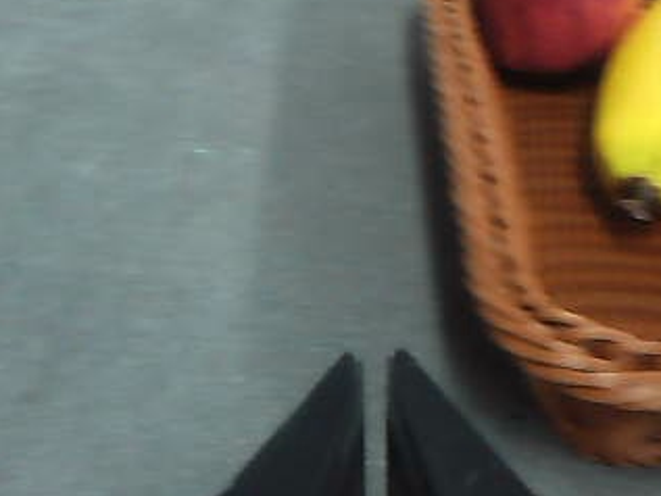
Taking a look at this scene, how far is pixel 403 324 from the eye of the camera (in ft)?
0.98

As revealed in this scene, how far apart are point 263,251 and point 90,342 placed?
0.215ft

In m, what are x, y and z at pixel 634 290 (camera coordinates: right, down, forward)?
(0.098, 0.014, 0.303)

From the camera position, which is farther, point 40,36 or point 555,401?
point 40,36

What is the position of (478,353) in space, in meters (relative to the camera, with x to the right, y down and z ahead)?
(0.045, 0.032, 0.290)

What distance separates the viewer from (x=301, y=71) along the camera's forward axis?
42.1 cm

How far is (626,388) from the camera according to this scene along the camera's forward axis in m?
0.20

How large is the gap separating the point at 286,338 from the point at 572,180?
0.13 metres

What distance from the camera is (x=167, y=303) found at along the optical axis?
0.30 meters

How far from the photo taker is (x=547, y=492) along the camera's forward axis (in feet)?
0.83

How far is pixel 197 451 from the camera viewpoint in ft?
0.84

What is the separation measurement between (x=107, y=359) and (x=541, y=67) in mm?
209

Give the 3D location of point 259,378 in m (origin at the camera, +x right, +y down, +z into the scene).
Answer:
(-0.020, 0.037, 0.278)

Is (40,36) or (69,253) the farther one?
(40,36)

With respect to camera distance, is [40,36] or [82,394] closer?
[82,394]

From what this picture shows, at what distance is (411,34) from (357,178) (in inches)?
5.09

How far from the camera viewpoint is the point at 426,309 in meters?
0.30

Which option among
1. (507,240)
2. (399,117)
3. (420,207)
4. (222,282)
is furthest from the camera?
(399,117)

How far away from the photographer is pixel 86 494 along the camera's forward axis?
0.24 meters

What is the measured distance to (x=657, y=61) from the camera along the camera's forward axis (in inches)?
13.44

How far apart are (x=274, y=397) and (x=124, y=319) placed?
0.06 metres

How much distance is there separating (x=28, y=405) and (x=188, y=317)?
52mm

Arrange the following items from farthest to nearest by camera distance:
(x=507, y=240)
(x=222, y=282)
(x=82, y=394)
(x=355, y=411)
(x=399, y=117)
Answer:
(x=399, y=117) > (x=222, y=282) > (x=82, y=394) > (x=507, y=240) > (x=355, y=411)
